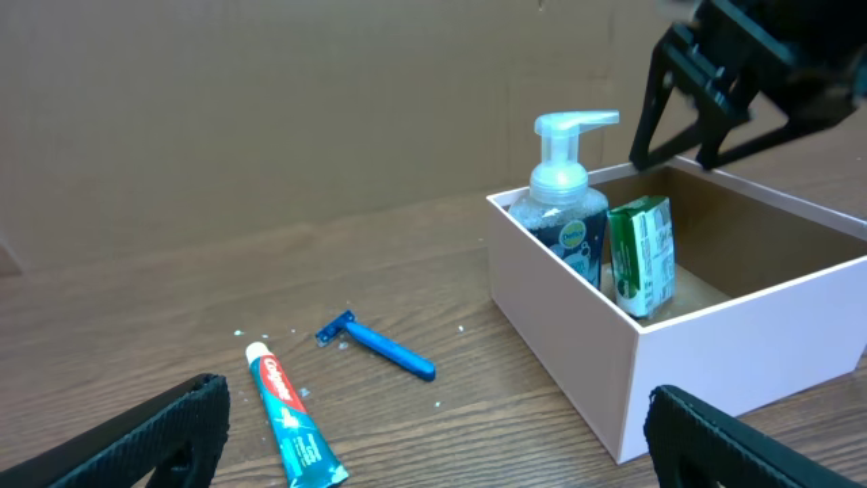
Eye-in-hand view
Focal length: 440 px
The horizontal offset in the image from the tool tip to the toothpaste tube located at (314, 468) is 7.3 cm left.
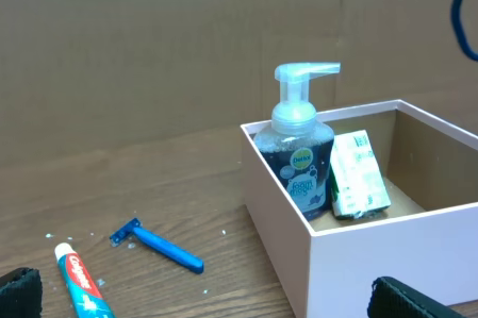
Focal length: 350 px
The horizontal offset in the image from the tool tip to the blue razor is 4.7 cm left.
